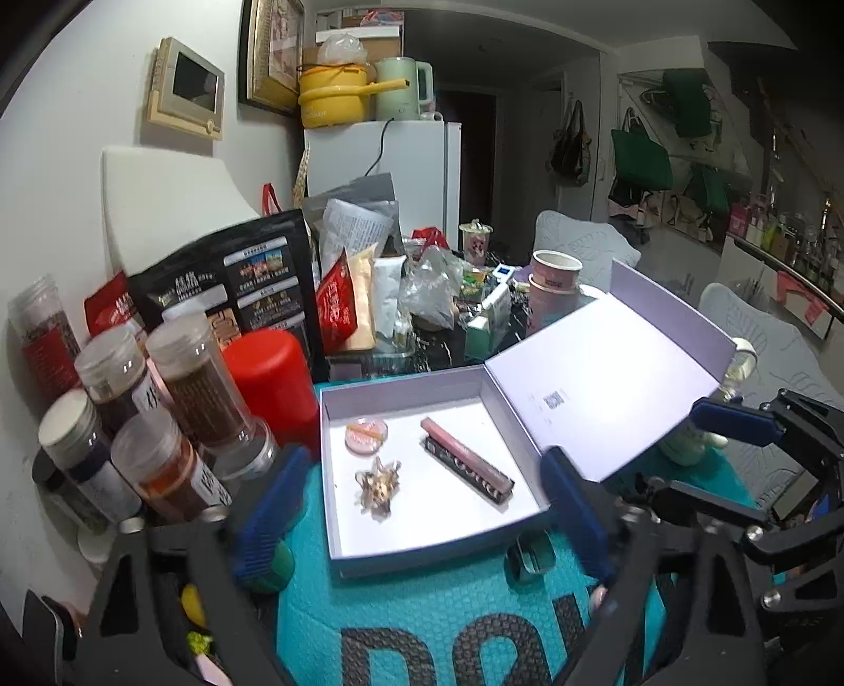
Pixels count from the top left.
Suppose the red canister gets nudged to the right in the picture; would it end up more centred?
(A) yes
(B) no
A
To put the red canister dead centre, is aiming the camera a bit more to the left the correct fix?
(A) no
(B) yes
B
